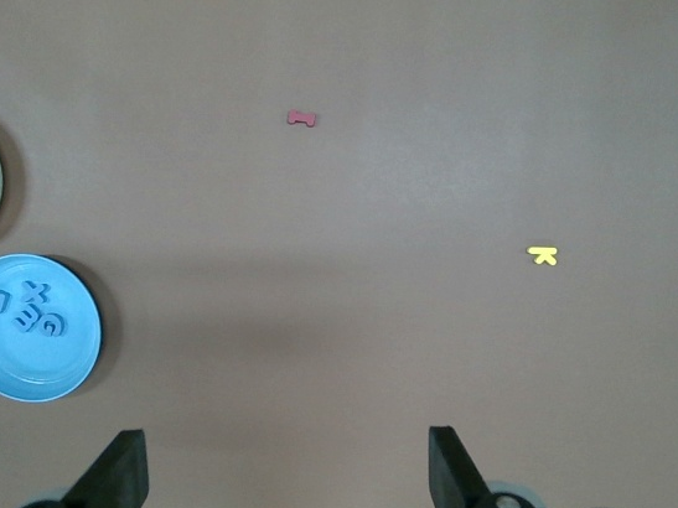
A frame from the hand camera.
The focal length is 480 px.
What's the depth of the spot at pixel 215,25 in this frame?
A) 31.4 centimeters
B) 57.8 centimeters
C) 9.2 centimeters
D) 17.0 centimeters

B)

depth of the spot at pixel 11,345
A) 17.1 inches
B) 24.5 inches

B)

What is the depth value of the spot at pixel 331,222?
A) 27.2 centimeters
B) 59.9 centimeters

B)

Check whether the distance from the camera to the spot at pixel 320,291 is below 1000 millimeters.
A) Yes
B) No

A)

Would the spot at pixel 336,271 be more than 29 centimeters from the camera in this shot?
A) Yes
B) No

A)

